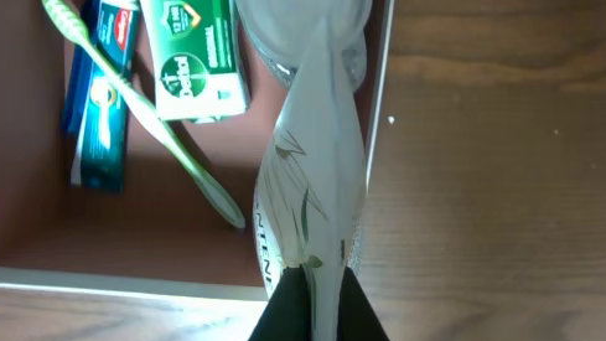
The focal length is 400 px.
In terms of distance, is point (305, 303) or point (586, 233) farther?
point (586, 233)

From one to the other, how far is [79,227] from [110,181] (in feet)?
0.116

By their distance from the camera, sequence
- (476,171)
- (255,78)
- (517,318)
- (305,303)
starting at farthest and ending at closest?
1. (517,318)
2. (476,171)
3. (255,78)
4. (305,303)

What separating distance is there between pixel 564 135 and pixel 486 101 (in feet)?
0.222

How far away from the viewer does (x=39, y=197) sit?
0.830 ft

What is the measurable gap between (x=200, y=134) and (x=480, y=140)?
20.0 centimetres

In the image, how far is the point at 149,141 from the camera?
27.8cm

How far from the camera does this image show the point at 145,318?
0.320m

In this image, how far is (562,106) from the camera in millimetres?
282

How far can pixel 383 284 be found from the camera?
0.318 meters

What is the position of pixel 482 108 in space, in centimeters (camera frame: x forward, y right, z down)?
(28.1, 12.9, -4.4)

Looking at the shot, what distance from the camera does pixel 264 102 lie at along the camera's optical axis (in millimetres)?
274

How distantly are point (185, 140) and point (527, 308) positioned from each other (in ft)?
0.988

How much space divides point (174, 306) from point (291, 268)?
25.9cm

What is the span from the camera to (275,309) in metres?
0.074

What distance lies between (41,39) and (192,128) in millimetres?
101

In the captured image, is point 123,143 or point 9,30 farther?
point 123,143

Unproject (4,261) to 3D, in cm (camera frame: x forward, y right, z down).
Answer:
(22.0, -15.8, 4.8)

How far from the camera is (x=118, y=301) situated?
1.033 ft

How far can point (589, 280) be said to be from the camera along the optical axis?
0.322 metres

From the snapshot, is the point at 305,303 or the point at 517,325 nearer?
the point at 305,303

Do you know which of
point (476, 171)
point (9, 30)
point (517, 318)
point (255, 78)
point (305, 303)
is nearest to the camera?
point (305, 303)

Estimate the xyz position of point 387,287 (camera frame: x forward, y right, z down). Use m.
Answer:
(0.318, 0.067, 0.091)
